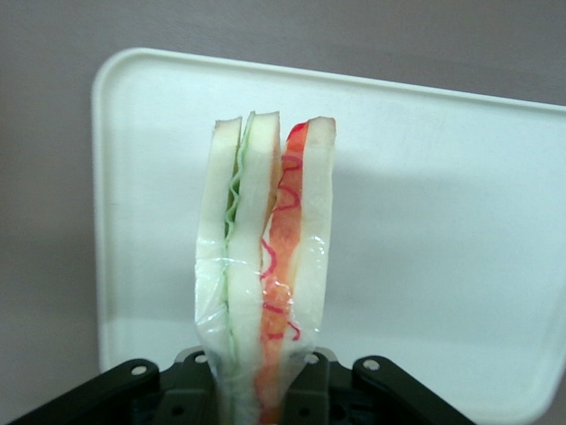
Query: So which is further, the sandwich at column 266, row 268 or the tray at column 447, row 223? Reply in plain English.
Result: Of the sandwich at column 266, row 268 and the tray at column 447, row 223, the one sitting further away is the tray.
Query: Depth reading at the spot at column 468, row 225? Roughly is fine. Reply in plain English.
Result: From the lens, the spot at column 468, row 225 is about 10 inches away.
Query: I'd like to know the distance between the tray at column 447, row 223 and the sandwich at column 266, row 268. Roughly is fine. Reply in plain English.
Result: A straight line from the tray at column 447, row 223 to the sandwich at column 266, row 268 would be 8 inches long.
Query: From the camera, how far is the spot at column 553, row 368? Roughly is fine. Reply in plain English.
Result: The camera sees the spot at column 553, row 368 at a depth of 12 inches.
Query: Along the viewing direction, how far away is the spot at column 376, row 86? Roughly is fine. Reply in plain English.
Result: The z-distance from the camera to the spot at column 376, row 86 is 9 inches.
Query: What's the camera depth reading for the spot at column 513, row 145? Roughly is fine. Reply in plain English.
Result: The estimated depth of the spot at column 513, row 145 from the camera is 10 inches.
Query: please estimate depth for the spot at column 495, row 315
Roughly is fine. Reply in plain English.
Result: The distance from the camera to the spot at column 495, row 315 is 11 inches.
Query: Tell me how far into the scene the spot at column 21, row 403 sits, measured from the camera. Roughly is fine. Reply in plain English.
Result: Measured from the camera, the spot at column 21, row 403 is 12 inches away.
